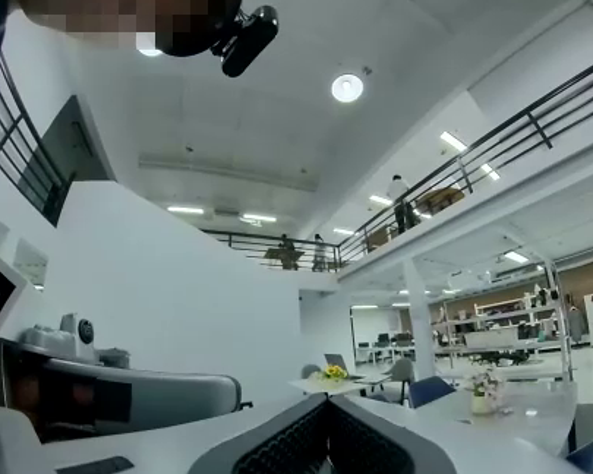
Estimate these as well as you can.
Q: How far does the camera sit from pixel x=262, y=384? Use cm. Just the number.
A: 251.7
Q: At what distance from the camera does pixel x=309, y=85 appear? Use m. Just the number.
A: 4.251
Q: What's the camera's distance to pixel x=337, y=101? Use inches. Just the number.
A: 178.2
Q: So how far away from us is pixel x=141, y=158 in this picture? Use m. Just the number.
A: 5.501
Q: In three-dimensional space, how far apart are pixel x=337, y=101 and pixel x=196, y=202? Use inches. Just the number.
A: 196.6
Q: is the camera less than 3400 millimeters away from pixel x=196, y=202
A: no
